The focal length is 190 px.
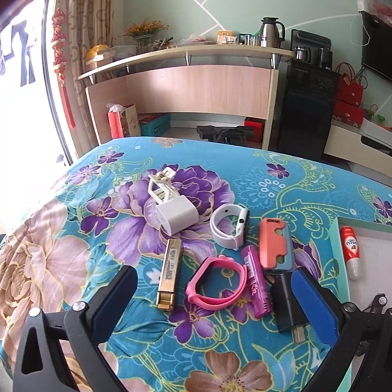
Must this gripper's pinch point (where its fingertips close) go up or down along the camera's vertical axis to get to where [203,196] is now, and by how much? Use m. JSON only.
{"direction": "up", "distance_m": 0.045}

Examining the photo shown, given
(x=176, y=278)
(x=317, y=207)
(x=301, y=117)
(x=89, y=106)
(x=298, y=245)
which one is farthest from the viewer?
(x=89, y=106)

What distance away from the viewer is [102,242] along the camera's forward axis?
222 mm

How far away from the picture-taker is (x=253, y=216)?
9.48 inches

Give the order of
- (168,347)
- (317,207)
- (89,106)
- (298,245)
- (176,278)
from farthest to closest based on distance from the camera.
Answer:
(89,106), (317,207), (298,245), (176,278), (168,347)

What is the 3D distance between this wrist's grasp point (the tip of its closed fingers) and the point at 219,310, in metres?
0.068

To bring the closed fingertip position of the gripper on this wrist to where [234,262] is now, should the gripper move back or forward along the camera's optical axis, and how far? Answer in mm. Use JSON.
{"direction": "forward", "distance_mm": 53}

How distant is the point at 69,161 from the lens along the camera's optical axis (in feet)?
4.366

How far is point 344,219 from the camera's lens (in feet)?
0.621

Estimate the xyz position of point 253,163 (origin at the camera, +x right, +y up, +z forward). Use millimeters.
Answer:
(108, 63, 334)

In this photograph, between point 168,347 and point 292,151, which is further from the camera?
point 292,151

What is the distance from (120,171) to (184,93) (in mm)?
1219

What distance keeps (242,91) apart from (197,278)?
1.330 metres

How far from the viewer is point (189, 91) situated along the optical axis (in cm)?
127.8

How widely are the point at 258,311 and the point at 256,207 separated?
149mm

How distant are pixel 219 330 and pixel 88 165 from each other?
41.8cm

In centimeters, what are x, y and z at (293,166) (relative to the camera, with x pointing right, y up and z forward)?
(18.5, 6.0, 31.9)

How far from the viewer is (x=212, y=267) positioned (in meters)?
0.185

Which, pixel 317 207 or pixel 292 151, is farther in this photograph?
pixel 292 151

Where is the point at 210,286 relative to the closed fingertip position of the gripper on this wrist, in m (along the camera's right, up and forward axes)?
(0.001, -0.046, 0.046)

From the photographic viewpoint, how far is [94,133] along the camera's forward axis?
4.214 feet

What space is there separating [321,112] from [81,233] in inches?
50.62

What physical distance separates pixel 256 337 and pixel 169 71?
1578mm

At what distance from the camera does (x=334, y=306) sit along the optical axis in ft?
0.179

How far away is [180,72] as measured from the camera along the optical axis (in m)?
1.195

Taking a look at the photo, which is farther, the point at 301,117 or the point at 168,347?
the point at 301,117

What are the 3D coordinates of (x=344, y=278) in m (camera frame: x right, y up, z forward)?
(0.154, -0.084, 0.133)
